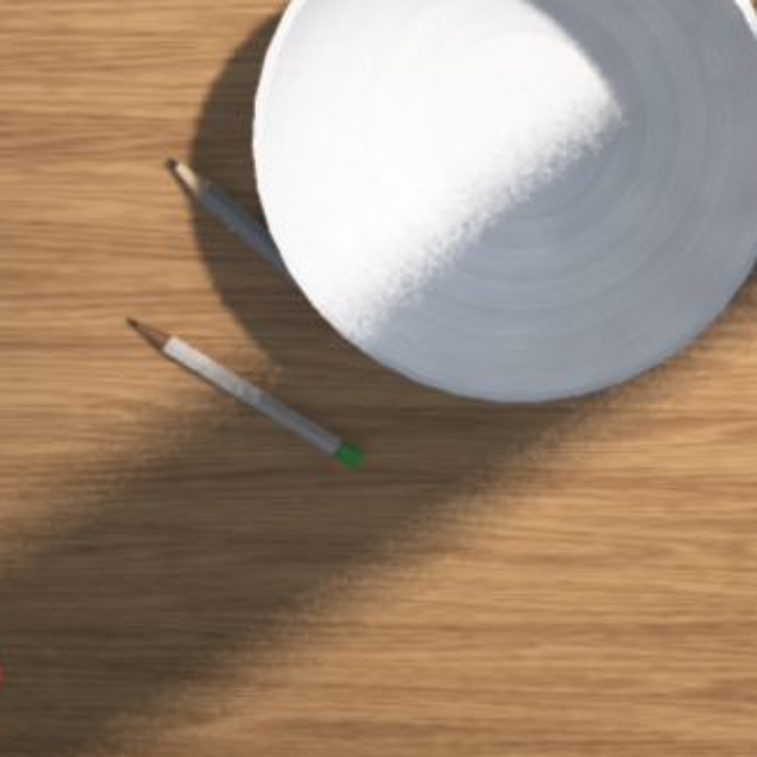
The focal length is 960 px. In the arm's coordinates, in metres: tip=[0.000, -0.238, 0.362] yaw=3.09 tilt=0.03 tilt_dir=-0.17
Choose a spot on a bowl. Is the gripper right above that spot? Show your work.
Bowl: at (521, 136)
Spot straight below the gripper: (500, 137)
Gap right in the picture ≈ 0.008 m
Gap up in the picture ≈ 0.000 m
Picture right, in the arm's axes = (cos(yaw), sin(yaw)) = (cos(3.09), sin(3.09)) = (-0.999, 0.052)
Picture up, in the arm's axes = (-sin(yaw), cos(yaw)) = (-0.052, -0.999)
Move = gap right · picture right + gap up · picture up = 0.008 · (-0.999, 0.052) + 0.000 · (-0.052, -0.999) = (-0.008, 0.000) m
New position = tip + move = (0.000, -0.238) + (-0.008, 0.000) = (-0.008, -0.238) m
Length of the move = √((-0.008)² + 0.000²) = 0.008 m
Lined up (within 0.02 m)? 0.008 < 0.02, so yes
